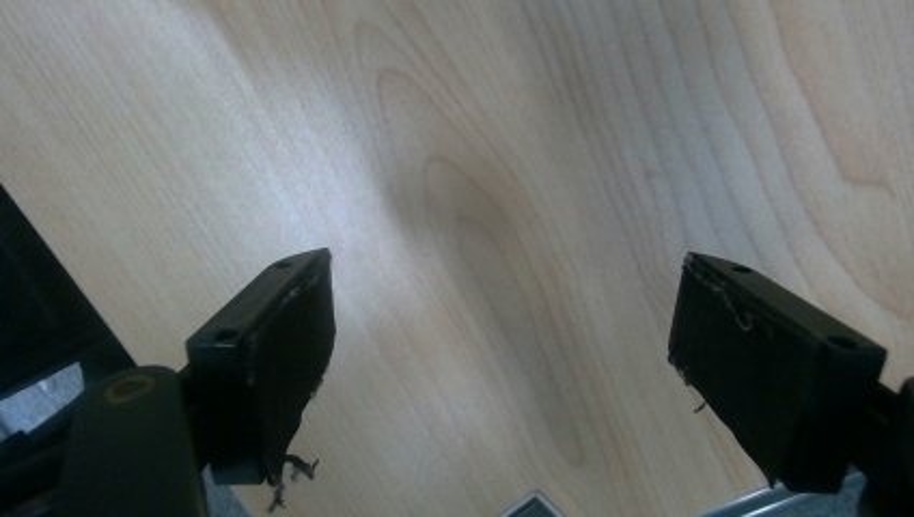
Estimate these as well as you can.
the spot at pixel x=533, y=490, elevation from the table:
0 inches.
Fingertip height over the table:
2 inches.
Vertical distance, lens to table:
6 inches.
